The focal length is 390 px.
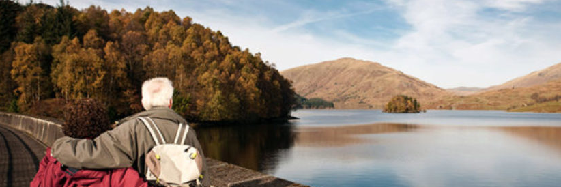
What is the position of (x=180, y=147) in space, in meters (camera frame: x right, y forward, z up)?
(-0.73, 2.81, -0.39)

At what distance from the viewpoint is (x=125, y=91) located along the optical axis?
64650 mm

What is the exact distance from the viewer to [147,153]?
2827 mm

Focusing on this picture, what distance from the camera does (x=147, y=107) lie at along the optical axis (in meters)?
3.22

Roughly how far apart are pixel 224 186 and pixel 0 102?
2904 inches

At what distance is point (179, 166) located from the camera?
2.82m

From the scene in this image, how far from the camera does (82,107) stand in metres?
3.55

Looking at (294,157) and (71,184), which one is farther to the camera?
(294,157)

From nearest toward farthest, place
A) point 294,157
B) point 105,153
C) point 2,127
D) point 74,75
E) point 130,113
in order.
point 105,153 → point 2,127 → point 294,157 → point 74,75 → point 130,113

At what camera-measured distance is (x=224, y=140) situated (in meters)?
48.4

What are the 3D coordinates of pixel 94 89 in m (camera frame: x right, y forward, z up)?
(-27.74, 57.42, 0.56)

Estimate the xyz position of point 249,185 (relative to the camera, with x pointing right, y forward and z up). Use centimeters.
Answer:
(-43, 533, -126)

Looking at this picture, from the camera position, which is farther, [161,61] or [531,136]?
[161,61]

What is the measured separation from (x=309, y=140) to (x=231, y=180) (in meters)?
46.8

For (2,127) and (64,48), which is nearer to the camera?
(2,127)

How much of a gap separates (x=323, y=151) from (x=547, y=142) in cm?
3358

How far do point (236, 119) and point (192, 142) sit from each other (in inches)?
2898

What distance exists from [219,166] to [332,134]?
56.2m

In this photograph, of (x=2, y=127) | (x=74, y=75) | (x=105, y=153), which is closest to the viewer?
(x=105, y=153)

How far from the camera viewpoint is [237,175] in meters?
5.92

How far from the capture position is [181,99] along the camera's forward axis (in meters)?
66.1

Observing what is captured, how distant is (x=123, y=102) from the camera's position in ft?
206

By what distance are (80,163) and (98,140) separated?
0.19 m
